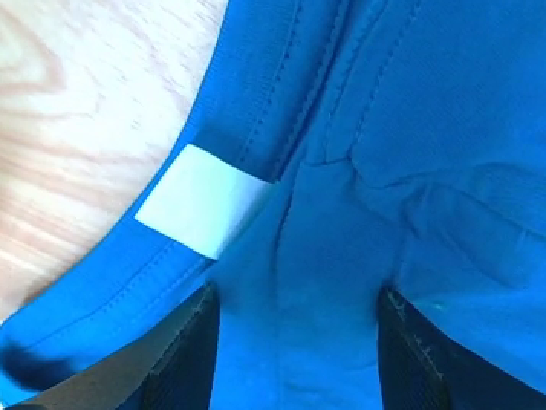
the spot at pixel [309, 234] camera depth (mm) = 139
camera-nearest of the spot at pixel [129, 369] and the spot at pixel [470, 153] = spot at pixel [129, 369]
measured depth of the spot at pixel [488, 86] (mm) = 118
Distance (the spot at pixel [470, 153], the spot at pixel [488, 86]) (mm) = 15
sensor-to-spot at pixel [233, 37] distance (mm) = 122
